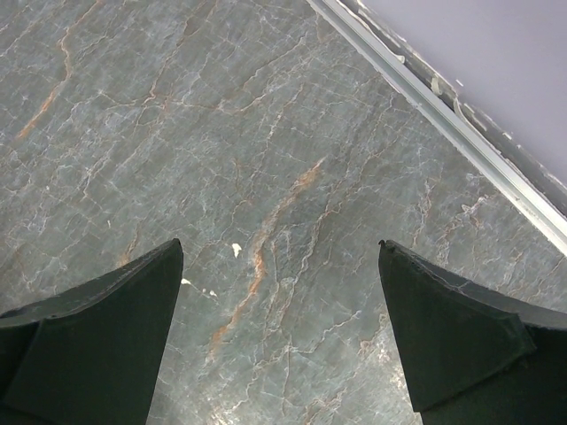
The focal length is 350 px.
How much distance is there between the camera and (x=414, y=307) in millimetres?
110

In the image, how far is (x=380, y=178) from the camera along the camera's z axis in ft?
0.880

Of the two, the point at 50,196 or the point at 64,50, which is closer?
the point at 50,196

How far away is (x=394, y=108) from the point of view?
0.917ft

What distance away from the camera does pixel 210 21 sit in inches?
12.67

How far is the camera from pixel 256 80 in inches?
11.88

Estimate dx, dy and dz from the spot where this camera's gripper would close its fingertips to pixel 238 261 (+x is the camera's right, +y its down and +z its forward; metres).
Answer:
(-0.033, 0.020, 0.119)

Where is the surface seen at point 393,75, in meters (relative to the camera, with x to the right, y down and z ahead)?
(0.098, -0.123, 0.307)

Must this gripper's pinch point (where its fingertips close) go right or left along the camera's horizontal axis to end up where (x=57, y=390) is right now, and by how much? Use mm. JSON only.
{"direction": "left", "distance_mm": 43}

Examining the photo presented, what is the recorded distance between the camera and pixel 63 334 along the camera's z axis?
6.9 cm

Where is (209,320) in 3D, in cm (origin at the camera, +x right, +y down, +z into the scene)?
(-5.6, 8.1, 26.1)

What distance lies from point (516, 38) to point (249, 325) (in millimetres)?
285

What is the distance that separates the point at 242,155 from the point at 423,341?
0.712 feet

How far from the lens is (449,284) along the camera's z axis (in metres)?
0.097

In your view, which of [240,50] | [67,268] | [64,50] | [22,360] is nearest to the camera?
[22,360]

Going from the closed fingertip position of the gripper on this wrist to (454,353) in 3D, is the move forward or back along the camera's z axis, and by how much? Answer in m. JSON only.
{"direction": "back", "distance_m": 0.064}

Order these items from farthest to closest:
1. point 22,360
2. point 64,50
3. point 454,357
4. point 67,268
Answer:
point 64,50 → point 67,268 → point 454,357 → point 22,360

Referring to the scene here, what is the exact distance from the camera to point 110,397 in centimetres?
8.8

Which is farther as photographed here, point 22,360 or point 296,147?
point 296,147

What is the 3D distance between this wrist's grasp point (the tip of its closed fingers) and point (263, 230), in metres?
0.122

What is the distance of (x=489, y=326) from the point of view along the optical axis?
2.79 inches

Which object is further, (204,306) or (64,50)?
(64,50)

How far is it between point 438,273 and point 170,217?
226mm

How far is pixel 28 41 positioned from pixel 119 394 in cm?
39.7

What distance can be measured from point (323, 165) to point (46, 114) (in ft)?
0.869

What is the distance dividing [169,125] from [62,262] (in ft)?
0.481

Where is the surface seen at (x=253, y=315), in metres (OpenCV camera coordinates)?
(-0.022, 0.076, 0.258)
